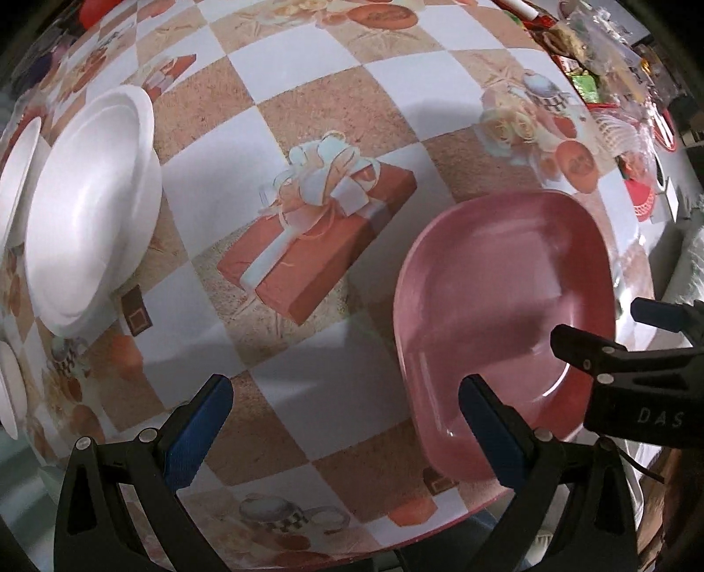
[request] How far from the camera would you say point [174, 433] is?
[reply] 6.2 cm.
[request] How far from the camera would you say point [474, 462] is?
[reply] 11.6 cm.
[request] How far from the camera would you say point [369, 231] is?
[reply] 11.9 cm.
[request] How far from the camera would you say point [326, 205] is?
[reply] 11.7 cm.
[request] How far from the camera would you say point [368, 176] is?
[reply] 11.7 cm.
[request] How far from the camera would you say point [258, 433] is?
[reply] 12.4 cm.
